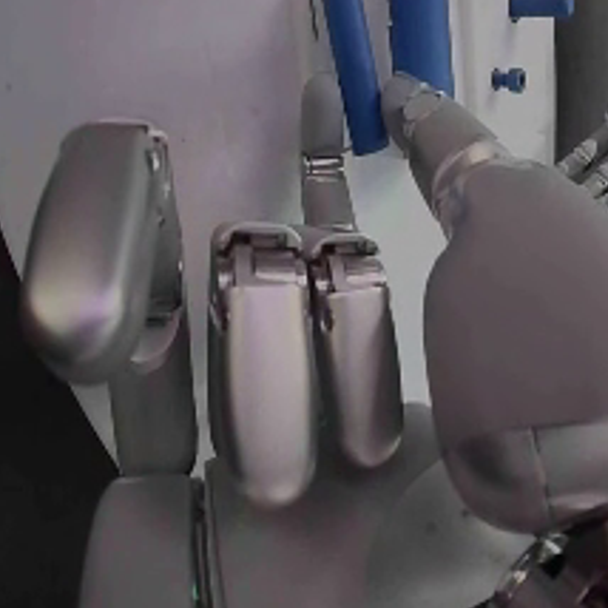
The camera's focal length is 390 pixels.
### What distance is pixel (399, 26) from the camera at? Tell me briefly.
Its depth is about 13.1 cm.

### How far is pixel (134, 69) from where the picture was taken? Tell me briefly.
Depth: 10.8 cm.

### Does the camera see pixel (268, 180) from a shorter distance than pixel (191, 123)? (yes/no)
No

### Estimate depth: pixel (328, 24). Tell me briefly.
11.9 cm or so.

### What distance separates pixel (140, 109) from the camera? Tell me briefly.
About 11.3 cm.

